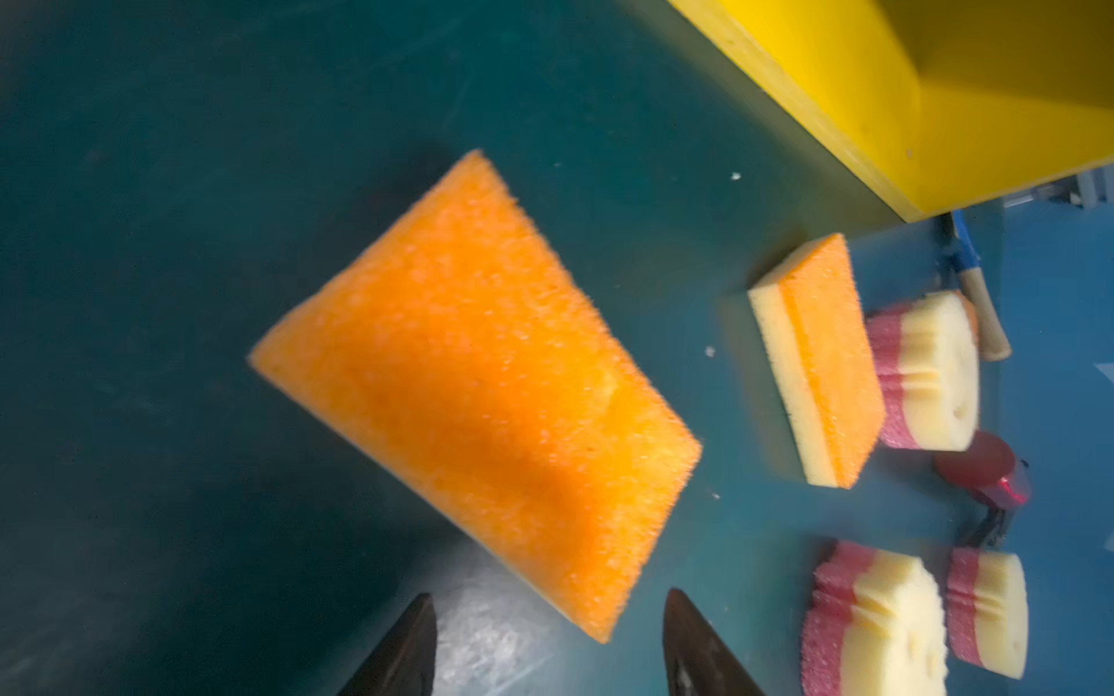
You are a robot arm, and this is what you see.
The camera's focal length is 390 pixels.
Input: Compared with 10 cm, is the orange sponge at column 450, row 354 wider? True or false?
Output: false
Input: Consider the wooden handle. Is the orange sponge to its right or its left in the image?
Output: left
Input: The wooden handle is fixed in place. Closer to the camera or farther from it: which way does the orange sponge have to go to reach it?
Output: farther
